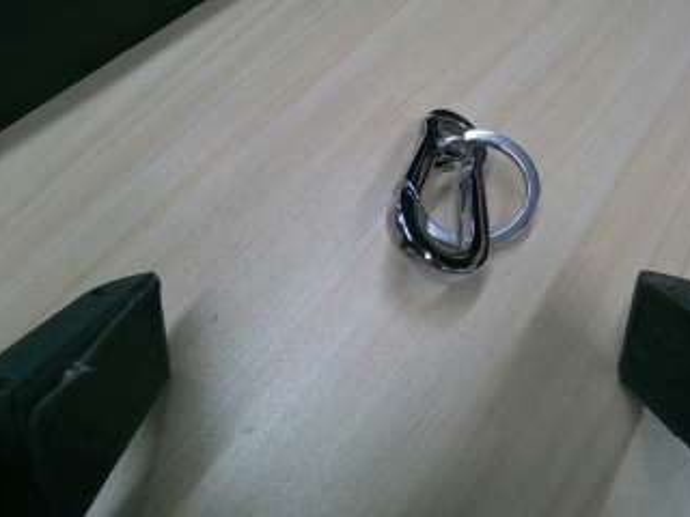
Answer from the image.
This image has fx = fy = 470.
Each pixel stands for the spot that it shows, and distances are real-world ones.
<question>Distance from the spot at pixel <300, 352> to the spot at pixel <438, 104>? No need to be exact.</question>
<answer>about 8 centimetres</answer>
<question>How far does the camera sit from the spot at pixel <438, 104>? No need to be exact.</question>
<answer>about 13 centimetres</answer>
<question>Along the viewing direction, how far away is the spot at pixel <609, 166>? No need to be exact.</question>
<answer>about 12 centimetres</answer>
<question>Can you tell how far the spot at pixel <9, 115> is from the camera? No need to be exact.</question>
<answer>about 12 centimetres</answer>
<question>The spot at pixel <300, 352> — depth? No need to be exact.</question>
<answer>about 10 centimetres</answer>
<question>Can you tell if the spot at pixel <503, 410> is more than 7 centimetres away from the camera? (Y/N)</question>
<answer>Y</answer>
